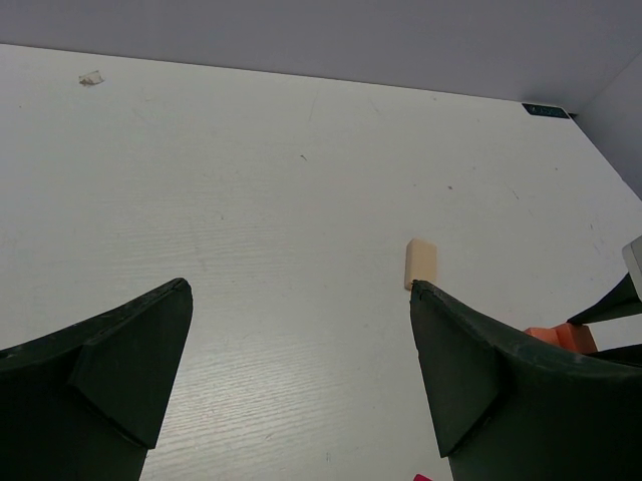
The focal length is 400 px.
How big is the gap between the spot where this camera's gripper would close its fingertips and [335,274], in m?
0.257

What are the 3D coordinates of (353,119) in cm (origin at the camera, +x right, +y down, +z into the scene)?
(5.7, -17.8, 56.1)

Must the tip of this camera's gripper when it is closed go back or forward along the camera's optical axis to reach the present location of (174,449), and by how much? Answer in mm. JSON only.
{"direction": "forward", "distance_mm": 132}

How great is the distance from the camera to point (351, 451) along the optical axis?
1.028 ft

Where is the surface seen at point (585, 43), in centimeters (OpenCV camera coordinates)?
(46.3, -34.2, 66.3)

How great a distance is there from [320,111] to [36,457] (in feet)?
1.751

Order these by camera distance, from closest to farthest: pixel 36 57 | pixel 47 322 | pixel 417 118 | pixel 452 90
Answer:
pixel 47 322 < pixel 36 57 < pixel 417 118 < pixel 452 90

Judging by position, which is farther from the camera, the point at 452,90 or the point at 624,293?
the point at 452,90

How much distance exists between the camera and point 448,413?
10.7 centimetres

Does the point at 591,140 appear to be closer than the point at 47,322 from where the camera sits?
No

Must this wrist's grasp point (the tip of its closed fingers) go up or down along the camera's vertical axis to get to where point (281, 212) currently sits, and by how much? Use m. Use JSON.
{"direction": "up", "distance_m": 0.051}

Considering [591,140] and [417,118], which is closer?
[417,118]

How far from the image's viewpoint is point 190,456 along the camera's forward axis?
0.281 metres

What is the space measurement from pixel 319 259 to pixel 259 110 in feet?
0.761

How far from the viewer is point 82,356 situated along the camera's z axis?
7.9cm

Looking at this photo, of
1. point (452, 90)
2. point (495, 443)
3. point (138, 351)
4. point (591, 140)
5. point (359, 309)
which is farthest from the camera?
point (591, 140)

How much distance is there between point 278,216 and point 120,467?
340mm

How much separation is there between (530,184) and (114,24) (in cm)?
60.9

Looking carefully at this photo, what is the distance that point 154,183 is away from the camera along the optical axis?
0.405 metres

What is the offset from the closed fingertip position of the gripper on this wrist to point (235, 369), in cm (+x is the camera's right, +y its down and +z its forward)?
(-5.9, 8.6, 17.5)

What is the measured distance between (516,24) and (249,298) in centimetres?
58.8

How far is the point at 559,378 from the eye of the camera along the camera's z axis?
0.060 m

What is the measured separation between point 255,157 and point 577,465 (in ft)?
1.446

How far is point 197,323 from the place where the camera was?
337 millimetres

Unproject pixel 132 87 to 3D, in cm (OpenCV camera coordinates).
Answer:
(-22.0, -19.1, 47.6)

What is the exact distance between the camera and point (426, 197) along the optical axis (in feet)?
1.672

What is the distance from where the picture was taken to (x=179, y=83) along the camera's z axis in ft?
1.647
